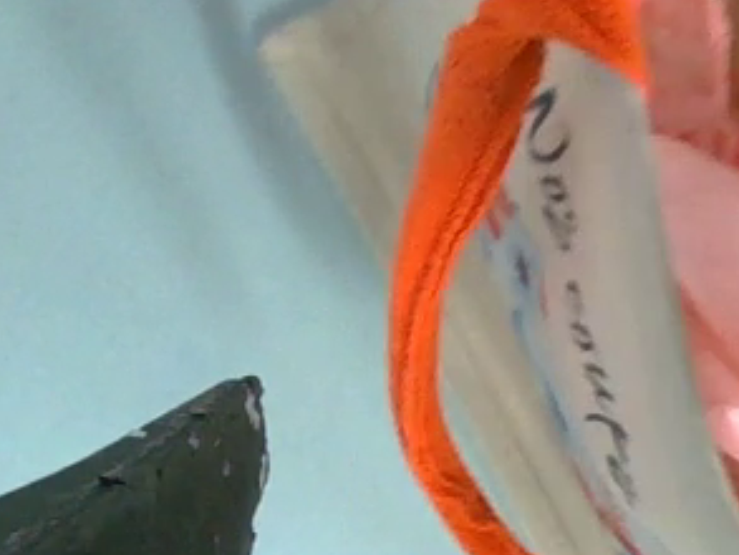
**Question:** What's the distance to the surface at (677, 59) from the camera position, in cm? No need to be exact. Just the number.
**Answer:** 26

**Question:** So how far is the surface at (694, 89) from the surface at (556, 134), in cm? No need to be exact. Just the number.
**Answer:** 12

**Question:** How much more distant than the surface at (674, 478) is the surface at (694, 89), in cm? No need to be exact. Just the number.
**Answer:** 11

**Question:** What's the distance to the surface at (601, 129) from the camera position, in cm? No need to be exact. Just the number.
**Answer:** 15

